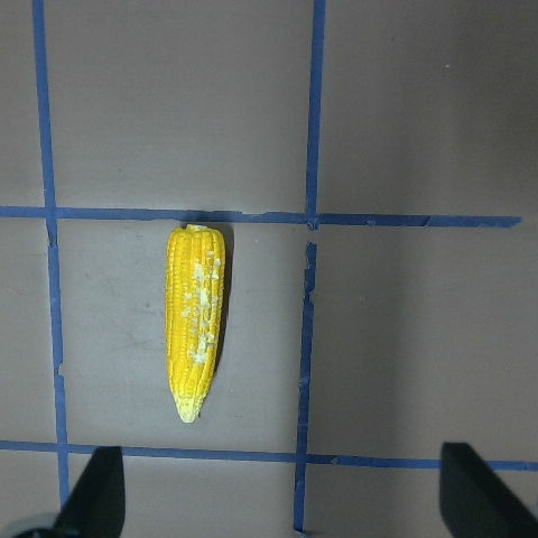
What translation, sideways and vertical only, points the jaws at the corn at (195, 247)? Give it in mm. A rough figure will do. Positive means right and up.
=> (-49, 46)
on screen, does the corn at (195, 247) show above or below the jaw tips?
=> above
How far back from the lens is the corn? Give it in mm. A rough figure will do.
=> 434
